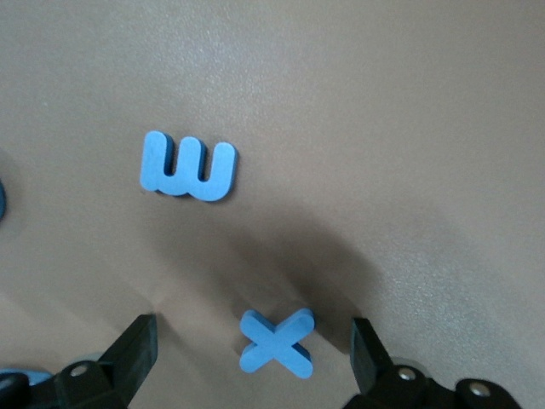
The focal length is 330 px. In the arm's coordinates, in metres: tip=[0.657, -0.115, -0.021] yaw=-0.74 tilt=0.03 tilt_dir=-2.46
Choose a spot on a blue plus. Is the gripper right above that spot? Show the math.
Blue plus: pixel (277, 342)
Spot straight below the gripper: (254, 333)
Offset right in the picture ≈ 0.012 m
Offset up in the picture ≈ 0.008 m, ignoring height (the point only appears below the landing spot because of the viewpoint)
Picture right, in the arm's axes = (cos(yaw), sin(yaw)) = (cos(-0.74), sin(-0.74)) = (0.738, -0.674)
Picture up, in the arm's axes = (-sin(yaw), cos(yaw)) = (0.674, 0.738)
Move = offset right × picture right + offset up × picture up = 0.012 × (0.738, -0.674) + 0.008 × (0.674, 0.738) = (0.014, -0.002) m
Goal = tip + move = (0.657, -0.115) + (0.014, -0.002) = (0.671, -0.117) m
Distance to move = √(0.014² + (-0.002)²) = 0.014 m
Lined up (within 0.02 m)? 0.014 < 0.02, so yes
